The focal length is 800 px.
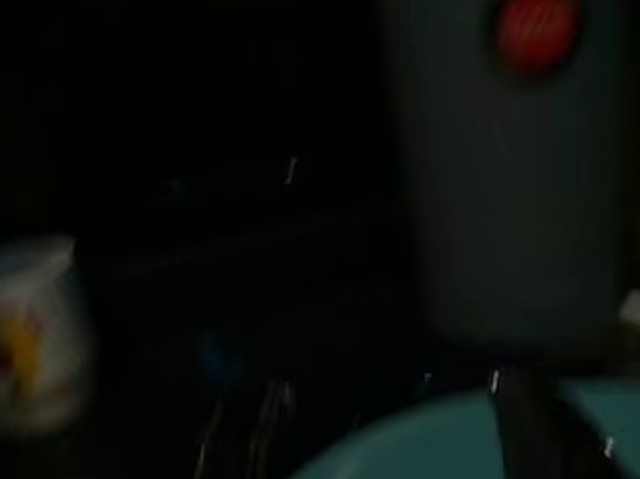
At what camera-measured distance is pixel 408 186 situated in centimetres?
41.9

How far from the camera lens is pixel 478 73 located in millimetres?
363

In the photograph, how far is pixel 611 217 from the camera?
407 mm

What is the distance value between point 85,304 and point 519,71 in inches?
9.91

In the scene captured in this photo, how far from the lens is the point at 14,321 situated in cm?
38.7

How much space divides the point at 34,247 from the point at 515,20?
0.278m

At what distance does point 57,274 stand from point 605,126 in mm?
282

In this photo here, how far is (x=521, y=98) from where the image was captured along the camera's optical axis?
0.365 m

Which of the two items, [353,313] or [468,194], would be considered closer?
[468,194]

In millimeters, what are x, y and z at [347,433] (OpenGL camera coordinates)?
(13, -89, -361)

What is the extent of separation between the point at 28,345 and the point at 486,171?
0.789 ft

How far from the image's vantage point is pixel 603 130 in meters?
0.386

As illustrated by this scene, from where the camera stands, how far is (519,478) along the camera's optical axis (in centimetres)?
9.4

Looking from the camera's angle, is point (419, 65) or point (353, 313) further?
point (353, 313)

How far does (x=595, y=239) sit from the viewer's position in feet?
1.321

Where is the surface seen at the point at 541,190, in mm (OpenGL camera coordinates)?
(107, 23, -381)

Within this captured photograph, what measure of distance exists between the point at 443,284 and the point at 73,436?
8.10 inches

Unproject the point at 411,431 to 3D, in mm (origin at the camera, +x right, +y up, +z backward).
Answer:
(38, -79, -321)

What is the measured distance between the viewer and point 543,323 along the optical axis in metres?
0.404

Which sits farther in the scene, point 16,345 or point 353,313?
point 353,313

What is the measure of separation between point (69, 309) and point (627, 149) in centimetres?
29.9
